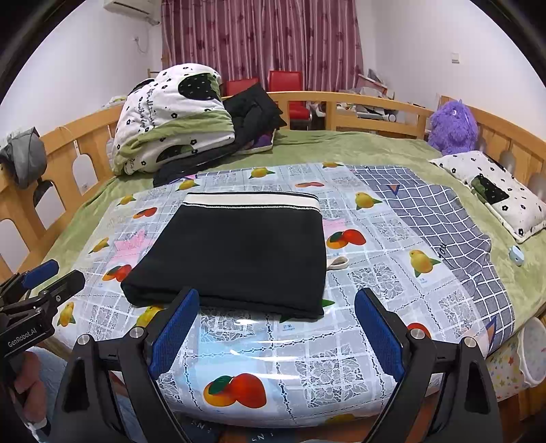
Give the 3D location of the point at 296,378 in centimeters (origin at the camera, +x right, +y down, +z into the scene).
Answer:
(2.4, 18.0, 21.2)

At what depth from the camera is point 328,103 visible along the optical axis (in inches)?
39.56

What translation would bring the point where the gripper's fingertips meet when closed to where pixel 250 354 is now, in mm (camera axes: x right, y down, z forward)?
(-35, 122, 109)

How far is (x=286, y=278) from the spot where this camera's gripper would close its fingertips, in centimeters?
17.3

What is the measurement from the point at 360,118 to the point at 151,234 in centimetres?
123.2

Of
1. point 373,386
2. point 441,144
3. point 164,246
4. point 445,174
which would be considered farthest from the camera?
point 441,144

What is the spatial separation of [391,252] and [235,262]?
0.289 m

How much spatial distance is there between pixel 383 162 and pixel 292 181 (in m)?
0.443

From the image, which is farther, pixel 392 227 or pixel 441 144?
pixel 441 144

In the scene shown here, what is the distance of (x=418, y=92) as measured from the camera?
46.97 inches

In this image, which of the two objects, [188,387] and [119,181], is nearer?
[188,387]

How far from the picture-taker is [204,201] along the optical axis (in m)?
0.453

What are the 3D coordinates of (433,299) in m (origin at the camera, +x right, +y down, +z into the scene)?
(0.257, 0.111, 0.263)

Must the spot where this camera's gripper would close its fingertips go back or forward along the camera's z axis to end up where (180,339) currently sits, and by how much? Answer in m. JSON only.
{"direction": "back", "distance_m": 0.047}

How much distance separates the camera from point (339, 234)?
419 mm

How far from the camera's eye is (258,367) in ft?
0.735

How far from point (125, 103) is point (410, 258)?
1280mm

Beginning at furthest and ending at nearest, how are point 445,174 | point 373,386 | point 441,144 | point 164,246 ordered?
1. point 441,144
2. point 445,174
3. point 164,246
4. point 373,386

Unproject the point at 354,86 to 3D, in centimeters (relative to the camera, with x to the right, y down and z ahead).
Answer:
(93.9, -176.2, 197.1)

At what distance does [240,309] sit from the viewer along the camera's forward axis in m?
0.270

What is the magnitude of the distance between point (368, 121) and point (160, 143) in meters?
1.130

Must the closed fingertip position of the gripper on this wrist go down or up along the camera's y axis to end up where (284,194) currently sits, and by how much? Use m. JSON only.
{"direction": "up", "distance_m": 0.115}

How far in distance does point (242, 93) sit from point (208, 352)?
1063mm

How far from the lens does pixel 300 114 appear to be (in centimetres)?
170.8

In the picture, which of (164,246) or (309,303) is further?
(164,246)

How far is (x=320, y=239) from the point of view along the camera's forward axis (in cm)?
34.9

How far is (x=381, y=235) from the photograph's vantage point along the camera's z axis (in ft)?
1.337
